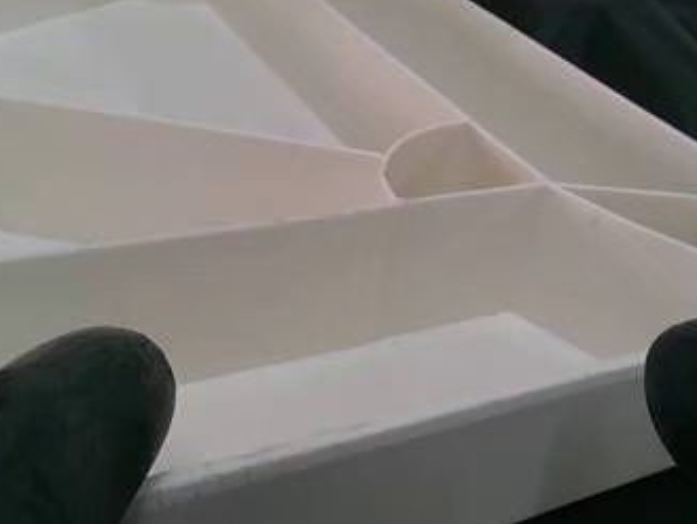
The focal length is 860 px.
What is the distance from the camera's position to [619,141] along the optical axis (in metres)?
0.20

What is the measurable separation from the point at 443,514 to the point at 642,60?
0.688 feet

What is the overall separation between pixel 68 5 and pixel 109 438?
229 mm

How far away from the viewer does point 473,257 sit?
0.557 feet

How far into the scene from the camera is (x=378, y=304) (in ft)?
0.54

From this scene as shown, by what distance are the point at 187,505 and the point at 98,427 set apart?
0.072 ft

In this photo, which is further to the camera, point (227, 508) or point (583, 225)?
point (583, 225)

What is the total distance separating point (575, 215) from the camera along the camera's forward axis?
0.542 feet

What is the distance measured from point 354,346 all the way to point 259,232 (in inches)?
1.42

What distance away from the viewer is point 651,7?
34.0 cm

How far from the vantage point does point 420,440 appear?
0.364 ft

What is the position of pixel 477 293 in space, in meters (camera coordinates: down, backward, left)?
(0.007, -0.176, -0.026)

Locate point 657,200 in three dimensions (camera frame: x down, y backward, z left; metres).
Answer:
(-0.012, -0.167, -0.060)

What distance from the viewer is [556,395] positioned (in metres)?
0.12

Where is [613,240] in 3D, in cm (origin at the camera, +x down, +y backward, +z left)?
(-0.4, -15.9, -4.9)

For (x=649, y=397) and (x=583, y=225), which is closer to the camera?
(x=649, y=397)

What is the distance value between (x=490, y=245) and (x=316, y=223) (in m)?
0.04

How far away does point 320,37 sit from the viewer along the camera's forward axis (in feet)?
0.80

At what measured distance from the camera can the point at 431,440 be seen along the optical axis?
11.2 cm
